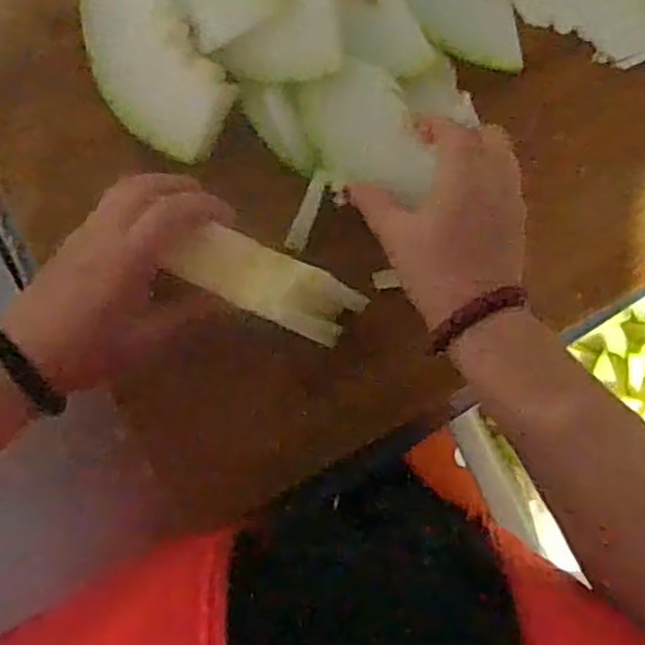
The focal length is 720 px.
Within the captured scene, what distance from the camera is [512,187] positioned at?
0.411 m

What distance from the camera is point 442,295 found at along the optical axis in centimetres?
39.2

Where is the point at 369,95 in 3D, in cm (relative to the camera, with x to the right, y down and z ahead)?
(2.8, -13.9, 42.4)

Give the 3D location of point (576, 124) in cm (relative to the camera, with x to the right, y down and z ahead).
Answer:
(17.7, -13.7, 46.8)

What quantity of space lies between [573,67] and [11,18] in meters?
0.369

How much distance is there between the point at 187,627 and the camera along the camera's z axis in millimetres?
239

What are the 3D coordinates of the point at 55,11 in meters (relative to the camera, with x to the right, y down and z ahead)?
(-0.170, -0.199, 0.456)

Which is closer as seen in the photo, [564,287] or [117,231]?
[117,231]

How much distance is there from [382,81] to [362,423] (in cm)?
22.3

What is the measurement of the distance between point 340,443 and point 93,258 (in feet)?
0.640

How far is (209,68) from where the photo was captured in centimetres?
43.8

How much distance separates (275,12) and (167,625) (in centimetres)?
32.9

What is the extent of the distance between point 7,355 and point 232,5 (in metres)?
0.232

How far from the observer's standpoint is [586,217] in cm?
47.2

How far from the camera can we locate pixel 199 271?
0.407 m

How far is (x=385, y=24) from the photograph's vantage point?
0.427m

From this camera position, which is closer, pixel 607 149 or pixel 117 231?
pixel 117 231

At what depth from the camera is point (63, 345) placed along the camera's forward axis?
401 millimetres

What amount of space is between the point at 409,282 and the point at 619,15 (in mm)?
244

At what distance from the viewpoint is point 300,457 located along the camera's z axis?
0.486 metres

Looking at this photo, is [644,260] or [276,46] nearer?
[276,46]
